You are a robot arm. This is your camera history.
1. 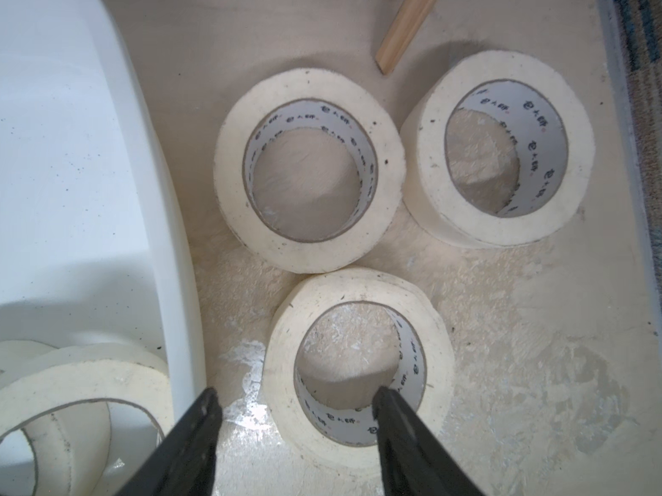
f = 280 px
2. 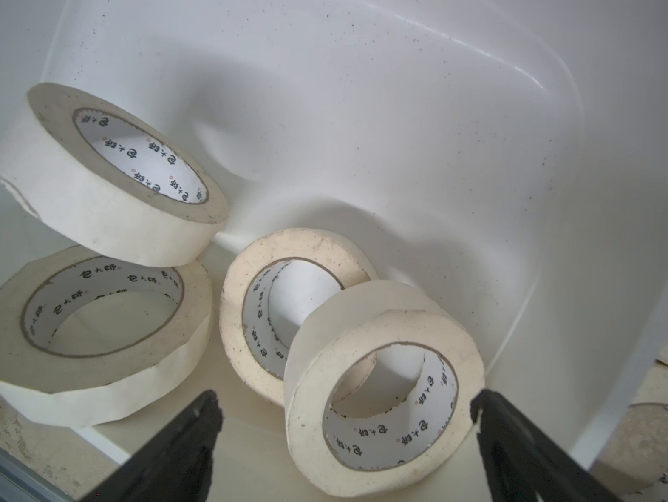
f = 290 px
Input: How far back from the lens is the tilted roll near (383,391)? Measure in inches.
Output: Approx. 8.7 inches
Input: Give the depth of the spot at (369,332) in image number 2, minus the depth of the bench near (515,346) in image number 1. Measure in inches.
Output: -3.4 inches
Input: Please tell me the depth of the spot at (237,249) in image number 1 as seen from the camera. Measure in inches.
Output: Approx. 7.8 inches
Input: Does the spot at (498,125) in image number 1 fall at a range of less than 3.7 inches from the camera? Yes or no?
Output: No
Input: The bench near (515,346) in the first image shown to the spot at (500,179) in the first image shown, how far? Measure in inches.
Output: Approx. 4.7 inches
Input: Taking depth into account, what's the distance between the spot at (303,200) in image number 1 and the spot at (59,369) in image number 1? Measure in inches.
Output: Approx. 6.3 inches
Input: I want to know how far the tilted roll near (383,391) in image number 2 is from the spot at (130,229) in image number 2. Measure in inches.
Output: Approx. 7.7 inches
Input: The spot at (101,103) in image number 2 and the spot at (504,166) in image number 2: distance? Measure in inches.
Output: Approx. 11.0 inches
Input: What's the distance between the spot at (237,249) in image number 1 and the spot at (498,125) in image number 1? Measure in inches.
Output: Approx. 8.5 inches
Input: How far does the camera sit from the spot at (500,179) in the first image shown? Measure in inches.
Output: Approx. 9.1 inches
